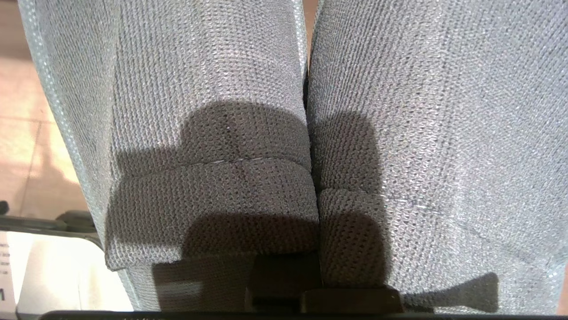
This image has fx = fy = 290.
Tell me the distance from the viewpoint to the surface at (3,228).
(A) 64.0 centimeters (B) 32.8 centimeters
(B)

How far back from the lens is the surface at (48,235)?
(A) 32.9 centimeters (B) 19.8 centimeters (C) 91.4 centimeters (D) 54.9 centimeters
(A)

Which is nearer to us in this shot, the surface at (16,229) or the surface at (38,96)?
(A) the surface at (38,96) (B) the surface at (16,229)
(B)

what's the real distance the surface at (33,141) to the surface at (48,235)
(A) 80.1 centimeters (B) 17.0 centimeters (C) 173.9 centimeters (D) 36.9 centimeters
(D)

